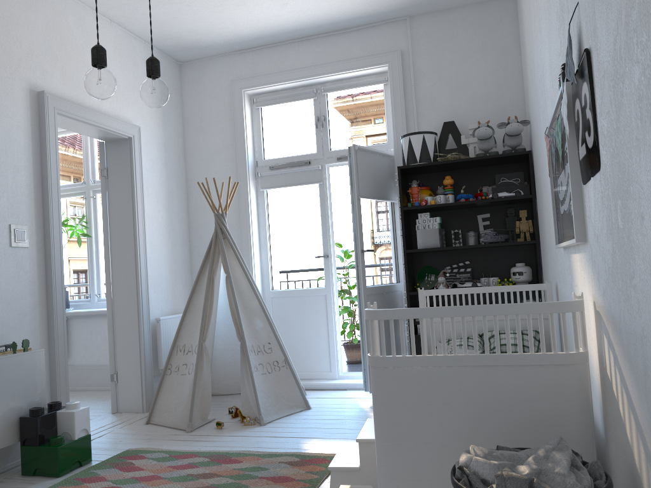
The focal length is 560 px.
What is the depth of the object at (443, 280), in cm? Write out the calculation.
Edges: (443, 269), (443, 289)
Physical size ≈ 13.9 cm
Size in the image = 289 − 269 = 20 px
Distance = focal length × physical size ÷ size in the image = 560 × 13.9 ÷ 20 = 389.2 cm
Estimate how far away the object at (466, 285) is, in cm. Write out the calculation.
Edges: (450, 286), (482, 284)
Physical size ≈ 22.1 cm
Size in the image = √((482 − 450)² + (286 − 284)²) = 32 px
Distance = focal length × physical size ÷ size in the image = 560 × 22.1 ÷ 32 = 386.8 cm
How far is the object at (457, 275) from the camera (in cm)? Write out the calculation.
Edges: (445, 274), (472, 274)
Physical size ≈ 19.9 cm
Size in the image = 472 − 445 = 27 px
Distance = focal length × physical size ÷ size in the image = 560 × 19.9 ÷ 27 = 412.7 cm
